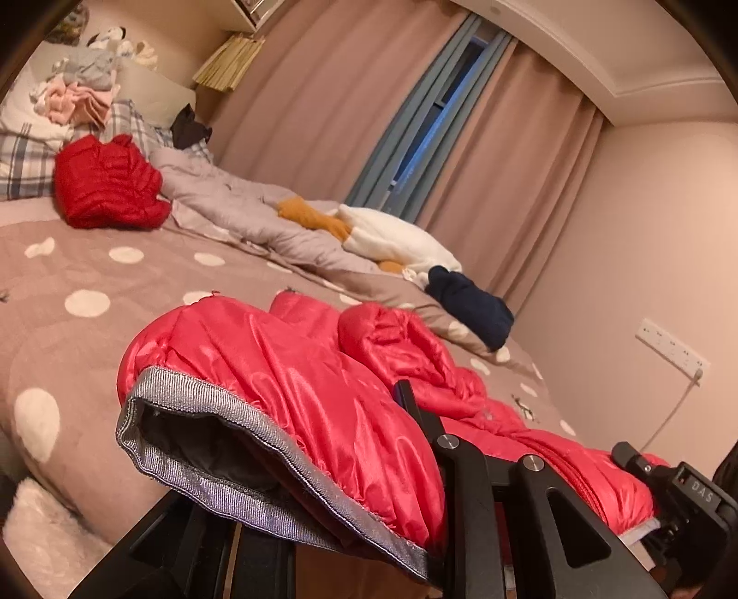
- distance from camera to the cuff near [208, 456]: 4.9 cm
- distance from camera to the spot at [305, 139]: 137.3 cm
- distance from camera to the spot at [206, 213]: 71.5 cm
